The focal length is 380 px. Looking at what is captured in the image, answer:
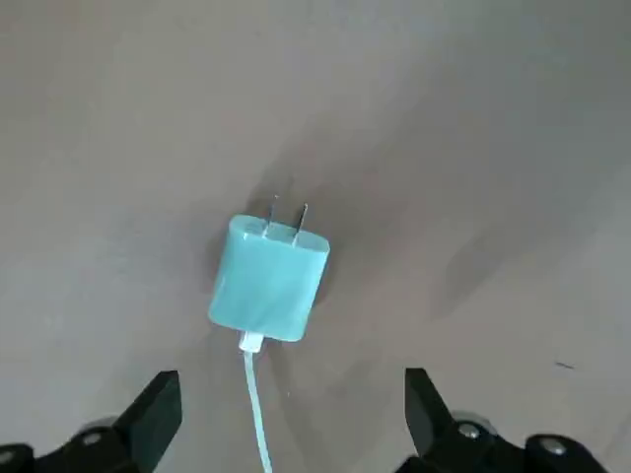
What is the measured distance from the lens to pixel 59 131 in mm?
161

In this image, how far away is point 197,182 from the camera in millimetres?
169

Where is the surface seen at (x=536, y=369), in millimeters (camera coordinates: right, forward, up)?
(117, 202, -70)

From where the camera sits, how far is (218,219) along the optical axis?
174mm

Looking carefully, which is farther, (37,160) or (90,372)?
(90,372)

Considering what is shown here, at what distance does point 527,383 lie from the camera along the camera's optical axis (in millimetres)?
204

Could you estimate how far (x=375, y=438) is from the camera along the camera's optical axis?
210 millimetres

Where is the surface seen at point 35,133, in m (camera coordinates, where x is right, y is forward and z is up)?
(-0.120, 0.161, 0.045)

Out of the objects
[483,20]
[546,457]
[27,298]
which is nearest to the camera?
[546,457]

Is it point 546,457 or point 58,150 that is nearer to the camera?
point 546,457

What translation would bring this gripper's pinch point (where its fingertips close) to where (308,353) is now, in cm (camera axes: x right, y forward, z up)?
(0.4, 3.9, -0.4)

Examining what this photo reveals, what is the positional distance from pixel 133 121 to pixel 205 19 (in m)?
0.051

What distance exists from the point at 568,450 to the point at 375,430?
0.446ft

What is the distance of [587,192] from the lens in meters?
0.175

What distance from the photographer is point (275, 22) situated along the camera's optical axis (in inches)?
5.97

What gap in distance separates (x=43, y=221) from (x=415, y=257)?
0.563 feet

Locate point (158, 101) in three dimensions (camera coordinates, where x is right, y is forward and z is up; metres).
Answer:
(-0.066, 0.159, 0.057)

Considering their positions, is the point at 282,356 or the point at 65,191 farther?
the point at 282,356

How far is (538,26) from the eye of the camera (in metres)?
0.155

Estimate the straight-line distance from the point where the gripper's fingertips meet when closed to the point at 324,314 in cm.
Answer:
3.9

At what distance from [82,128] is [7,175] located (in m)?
0.041

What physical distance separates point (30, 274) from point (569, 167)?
0.834 ft

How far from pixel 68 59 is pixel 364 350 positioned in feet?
0.606

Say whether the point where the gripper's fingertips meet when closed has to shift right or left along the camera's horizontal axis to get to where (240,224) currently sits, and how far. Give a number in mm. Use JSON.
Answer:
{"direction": "left", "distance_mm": 23}

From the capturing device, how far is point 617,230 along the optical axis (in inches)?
7.13

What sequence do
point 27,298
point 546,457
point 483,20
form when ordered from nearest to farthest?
1. point 546,457
2. point 483,20
3. point 27,298

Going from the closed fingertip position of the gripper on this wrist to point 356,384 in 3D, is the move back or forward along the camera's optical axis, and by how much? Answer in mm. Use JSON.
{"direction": "forward", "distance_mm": 45}
